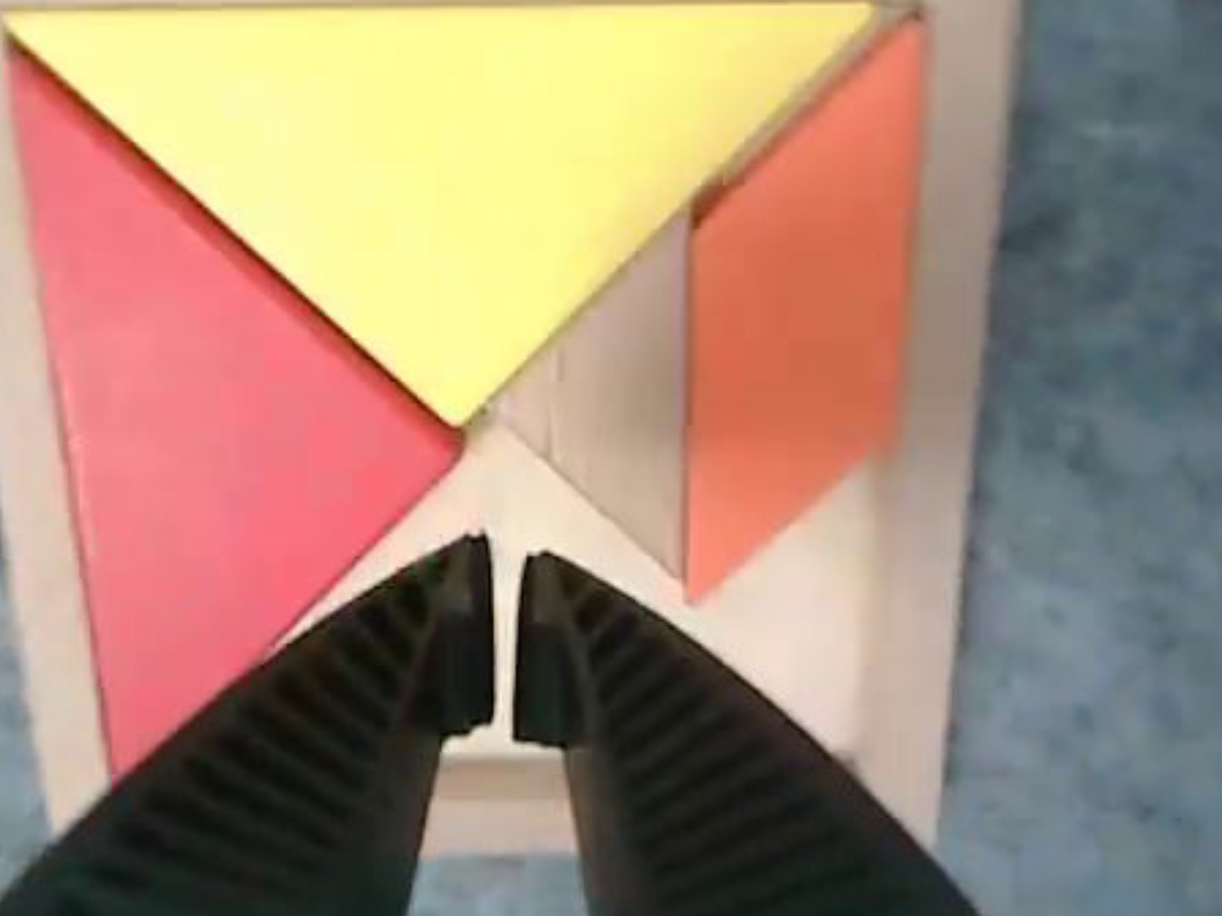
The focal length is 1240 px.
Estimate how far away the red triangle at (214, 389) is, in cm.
15.7
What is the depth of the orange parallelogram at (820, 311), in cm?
14.6
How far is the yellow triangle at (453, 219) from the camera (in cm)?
14.6
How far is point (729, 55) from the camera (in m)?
0.141
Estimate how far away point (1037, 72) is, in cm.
14.7
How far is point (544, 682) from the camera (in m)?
0.115
